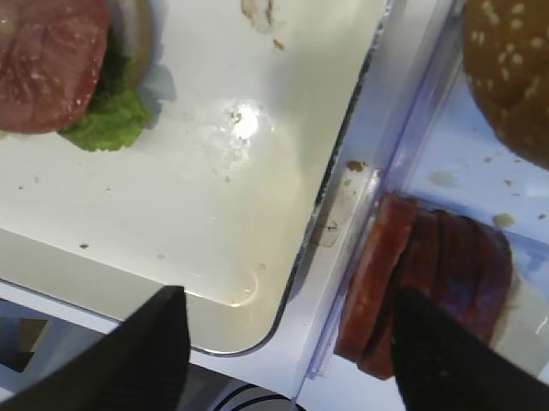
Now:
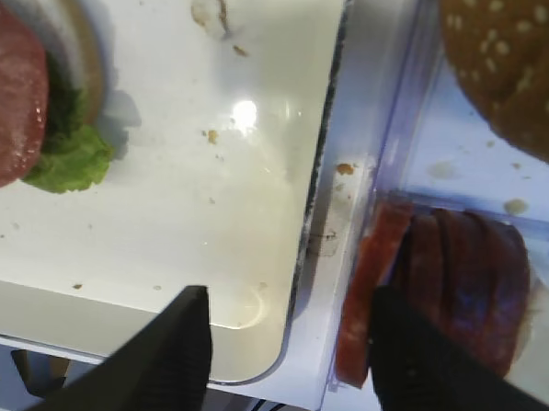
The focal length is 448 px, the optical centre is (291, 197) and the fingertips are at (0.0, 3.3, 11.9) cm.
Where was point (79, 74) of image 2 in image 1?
[132, 43]
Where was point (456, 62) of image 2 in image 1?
[473, 73]
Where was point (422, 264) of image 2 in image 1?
[420, 250]
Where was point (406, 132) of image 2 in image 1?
[415, 140]
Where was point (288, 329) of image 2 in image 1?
[282, 306]
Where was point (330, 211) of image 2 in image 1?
[335, 204]
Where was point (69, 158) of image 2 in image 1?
[107, 119]
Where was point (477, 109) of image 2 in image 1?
[485, 118]
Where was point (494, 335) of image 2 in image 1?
[475, 322]
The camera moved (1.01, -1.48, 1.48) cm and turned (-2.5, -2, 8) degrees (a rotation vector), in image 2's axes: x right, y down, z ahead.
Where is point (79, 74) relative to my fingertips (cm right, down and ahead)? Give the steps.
Same point in image 1: (132, 43)
Lens distortion: small
Corrected for the turn = (132, 43) rotated by (2.5, 2, -8) degrees = (126, 46)
Disparity in x = 126 − 79 = 47 px
Pixels from centre = 126 − 291 = -165 px
Depth = (focal length × move right − pixels from centre × move ahead) / disparity = (448 × 1.01 − (-165) × 1.48) / 47 = (452.48 − (-244.2)) / 47 = 696.68 / 47 = 14.8 cm
Right of the camera = (x − centre x) × depth / focal length = (79 − 291) × 14.8 / 448 = -7.0 cm
Down from the camera = (y − centre y) × depth / focal length = (74 − 197) × 14.8 / 448 = -4.1 cm
From the fingertips = (right, down, depth) − fingertips = (-7.0, -4.1, 14.8) − (0.0, 3.3, 11.9) = (-7.0, -7.4, 2.9) cm
Is that point where the fingertips would close? no
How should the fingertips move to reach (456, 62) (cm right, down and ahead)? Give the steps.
Same point in image 1: (473, 73)
Lens distortion: small
Corrected for the turn = (473, 73) rotated by (2.5, 2, -8) degrees = (473, 24)
Disparity in y = 24 − 62 = -38 px
Pixels from centre = 24 − 197 = -173 px
Depth = (focal length × move down − pixels from centre × move ahead) / disparity = (448 × (-1.48) − (-173) × 1.48) / (-38) = (-663.04 − (-256.04)) / (-38) = -407 / (-38) = 10.7 cm
Right of the camera = (x − centre x) × depth / focal length = (456 − 291) × 10.7 / 448 = 3.9 cm
Down from the camera = (y − centre y) × depth / focal length = (62 − 197) × 10.7 / 448 = -3.2 cm
From the fingertips = (right, down, depth) − fingertips = (3.9, -3.2, 10.7) − (0.0, 3.3, 11.9) = (3.9, -6.5, -1.2) cm
Is that point where the fingertips would close? no
